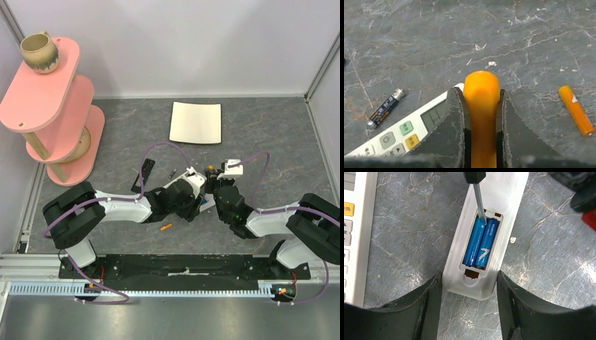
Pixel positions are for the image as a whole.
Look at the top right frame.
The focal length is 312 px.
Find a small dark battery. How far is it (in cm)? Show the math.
Pixel: (385, 107)
Edges: (369, 127), (403, 90)
Size in pixels = √((403 - 369)² + (127 - 90)²) = 50 px
Actual size ≈ 4.4 cm
Distance from the camera = focal length · actual size / size in pixels = 312 · 4.4 / 50 = 27.5 cm
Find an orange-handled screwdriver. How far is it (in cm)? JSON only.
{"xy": [480, 141], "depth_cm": 13.0}
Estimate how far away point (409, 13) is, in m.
0.35
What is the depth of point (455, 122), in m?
0.11
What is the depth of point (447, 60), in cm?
30.5
